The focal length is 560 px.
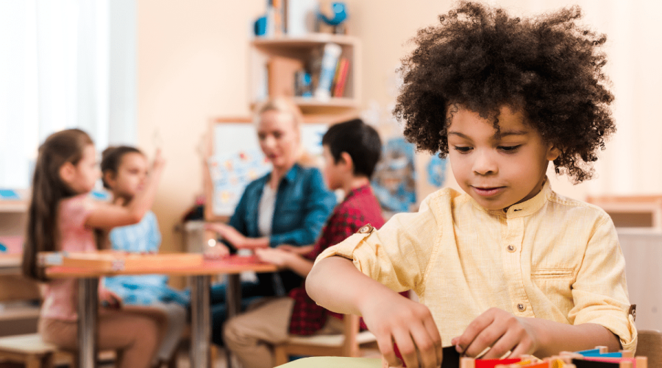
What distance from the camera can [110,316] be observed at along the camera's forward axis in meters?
2.13

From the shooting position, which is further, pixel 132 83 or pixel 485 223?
pixel 132 83

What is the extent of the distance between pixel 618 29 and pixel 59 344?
261 centimetres

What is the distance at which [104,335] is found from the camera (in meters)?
2.09

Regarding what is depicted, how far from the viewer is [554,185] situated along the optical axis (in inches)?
84.8

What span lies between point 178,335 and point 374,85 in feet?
7.22

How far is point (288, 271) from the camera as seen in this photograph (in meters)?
2.28

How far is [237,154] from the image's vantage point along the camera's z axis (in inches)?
134

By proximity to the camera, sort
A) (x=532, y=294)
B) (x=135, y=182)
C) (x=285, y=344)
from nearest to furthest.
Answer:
(x=532, y=294) < (x=285, y=344) < (x=135, y=182)

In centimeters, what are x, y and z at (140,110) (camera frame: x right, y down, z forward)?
(-134, -52, 396)

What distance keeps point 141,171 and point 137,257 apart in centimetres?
106

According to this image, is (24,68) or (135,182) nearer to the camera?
(135,182)

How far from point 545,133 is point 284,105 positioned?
1.83m

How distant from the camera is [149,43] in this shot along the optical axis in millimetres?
3975

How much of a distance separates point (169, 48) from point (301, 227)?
229cm

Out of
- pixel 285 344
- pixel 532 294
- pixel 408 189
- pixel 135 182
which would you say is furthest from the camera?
pixel 408 189

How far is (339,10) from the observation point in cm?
384

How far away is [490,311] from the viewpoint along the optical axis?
492 mm

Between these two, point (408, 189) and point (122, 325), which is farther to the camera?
point (408, 189)

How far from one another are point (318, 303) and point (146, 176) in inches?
99.0

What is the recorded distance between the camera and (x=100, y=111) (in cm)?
387

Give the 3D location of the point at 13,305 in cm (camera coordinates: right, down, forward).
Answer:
(-178, 68, 315)

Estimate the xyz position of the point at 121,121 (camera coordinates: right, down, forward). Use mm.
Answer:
(-1471, -442, 3953)
